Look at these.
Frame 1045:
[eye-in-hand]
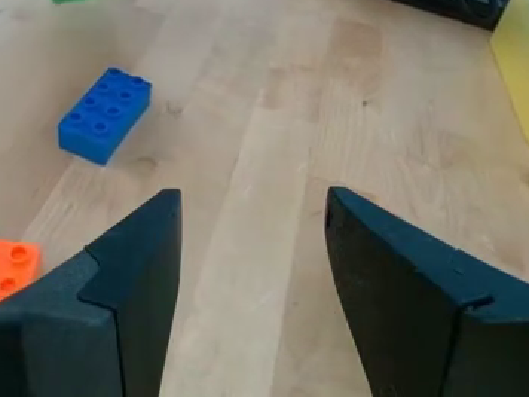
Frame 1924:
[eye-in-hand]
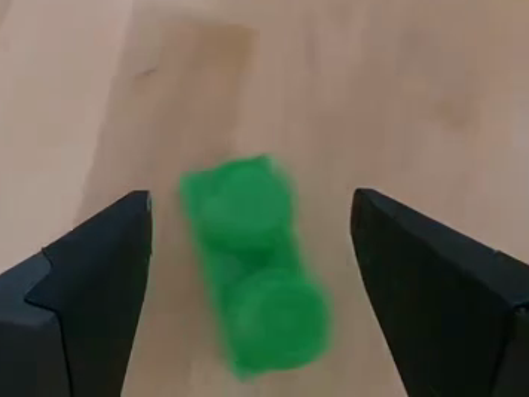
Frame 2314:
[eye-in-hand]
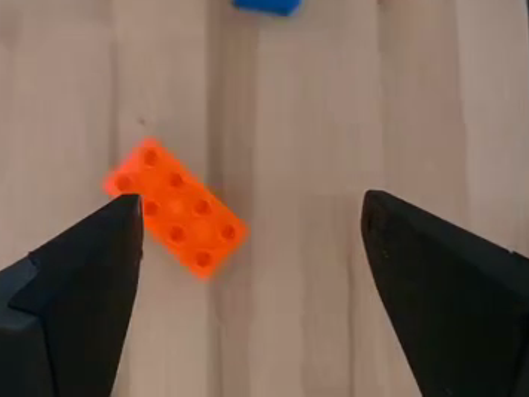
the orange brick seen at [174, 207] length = 64 mm.
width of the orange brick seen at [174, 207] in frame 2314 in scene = 32 mm.
